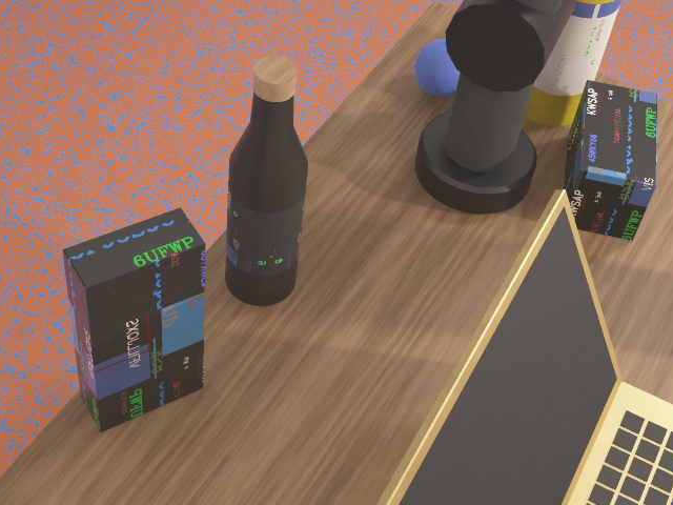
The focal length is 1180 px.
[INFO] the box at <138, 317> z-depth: 81.6 centimeters.
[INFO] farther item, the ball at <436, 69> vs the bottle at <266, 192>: The ball.
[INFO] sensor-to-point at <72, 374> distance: 175.4 centimeters.
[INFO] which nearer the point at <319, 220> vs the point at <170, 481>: The point at <170, 481>.
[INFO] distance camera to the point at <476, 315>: 100.2 centimeters.
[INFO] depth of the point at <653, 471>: 90.2 centimeters.
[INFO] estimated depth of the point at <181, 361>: 88.4 centimeters.
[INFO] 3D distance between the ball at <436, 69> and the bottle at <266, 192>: 32.3 centimeters.
